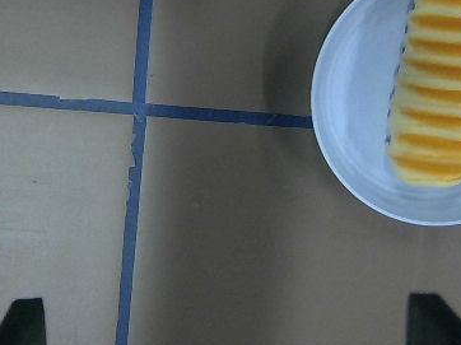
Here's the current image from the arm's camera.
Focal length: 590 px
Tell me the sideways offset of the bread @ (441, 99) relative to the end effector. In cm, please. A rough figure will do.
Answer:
Right by 18 cm
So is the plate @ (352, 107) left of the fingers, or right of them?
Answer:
Right
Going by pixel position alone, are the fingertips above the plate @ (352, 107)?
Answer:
No
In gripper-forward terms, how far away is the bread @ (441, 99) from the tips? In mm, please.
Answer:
271 mm
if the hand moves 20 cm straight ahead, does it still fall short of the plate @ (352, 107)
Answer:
Yes
